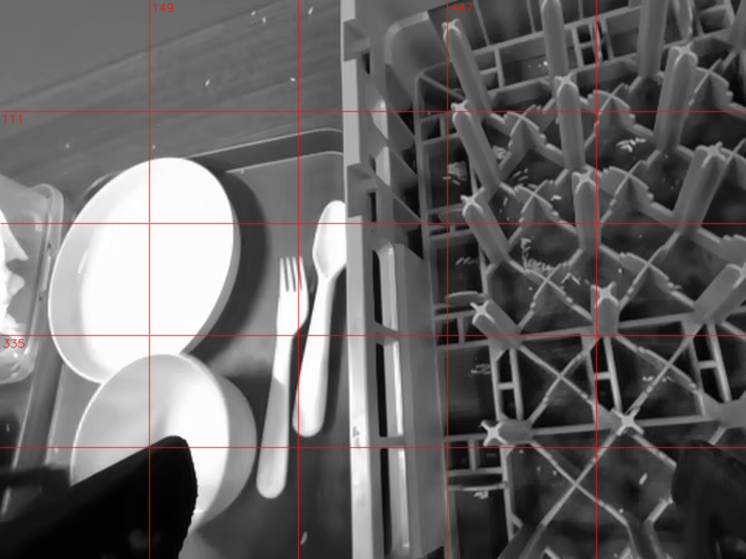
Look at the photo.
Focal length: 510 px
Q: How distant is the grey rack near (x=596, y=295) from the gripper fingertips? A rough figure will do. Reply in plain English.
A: 0.17 meters in a straight line.
